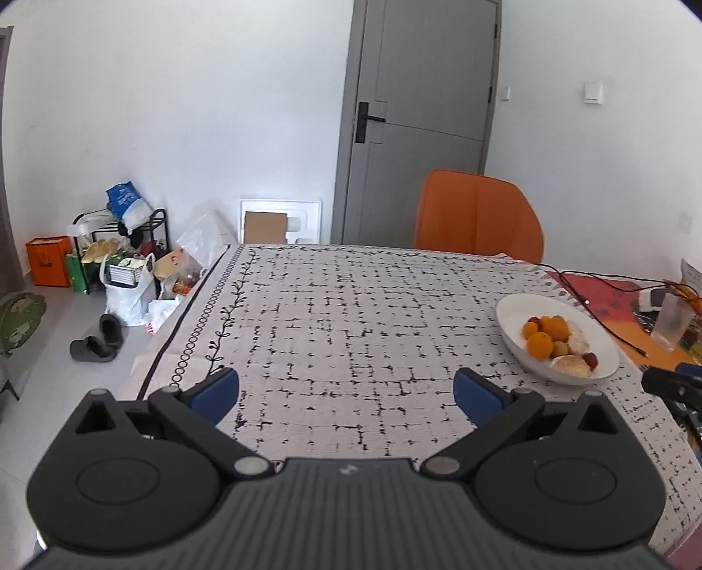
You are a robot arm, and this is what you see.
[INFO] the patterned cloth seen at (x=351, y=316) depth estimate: 0.43 metres
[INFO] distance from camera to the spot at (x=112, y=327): 1.41 metres
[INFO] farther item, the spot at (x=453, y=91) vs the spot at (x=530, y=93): the spot at (x=453, y=91)
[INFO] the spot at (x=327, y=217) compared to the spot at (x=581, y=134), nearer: the spot at (x=581, y=134)
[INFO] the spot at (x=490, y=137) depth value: 1.66 metres
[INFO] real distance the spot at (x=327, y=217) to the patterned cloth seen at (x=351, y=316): 1.49 metres
